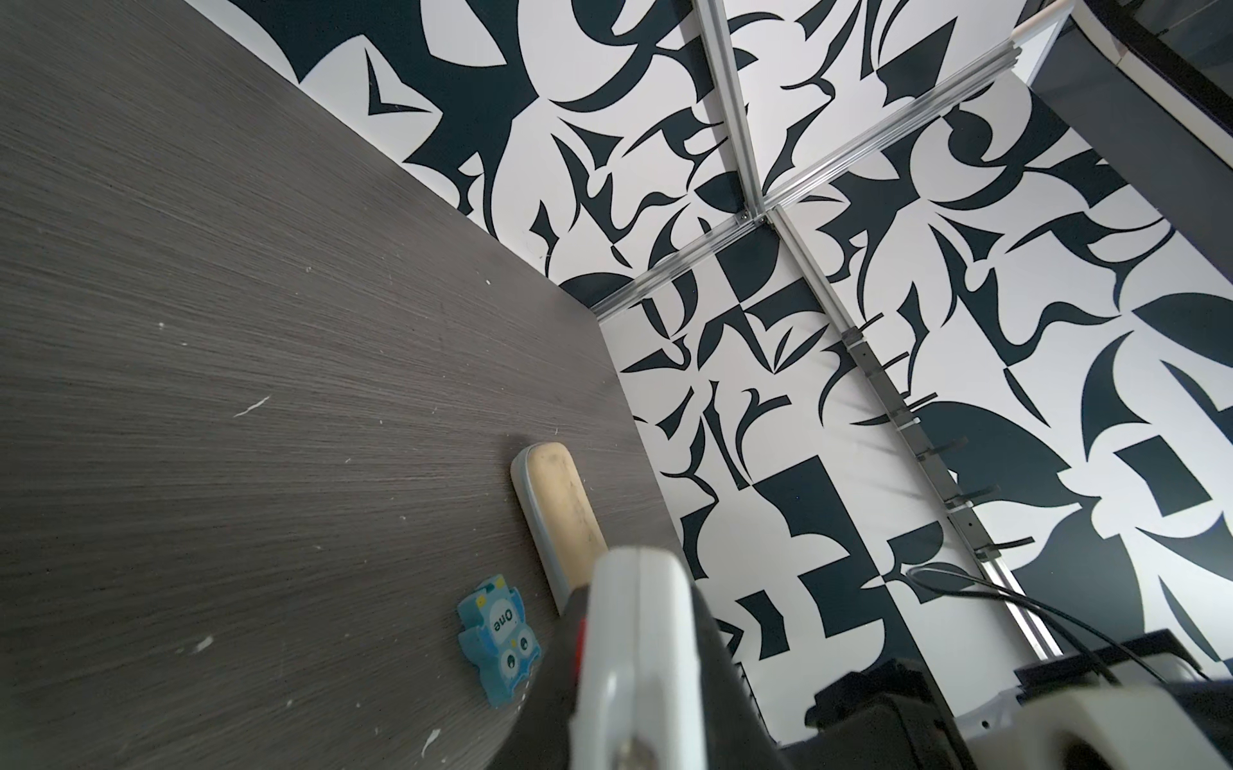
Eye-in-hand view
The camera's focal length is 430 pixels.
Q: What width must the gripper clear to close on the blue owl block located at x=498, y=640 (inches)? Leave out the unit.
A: 1.9
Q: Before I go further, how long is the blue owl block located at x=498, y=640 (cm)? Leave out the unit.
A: 6.9
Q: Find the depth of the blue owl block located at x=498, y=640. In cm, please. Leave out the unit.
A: 30.9
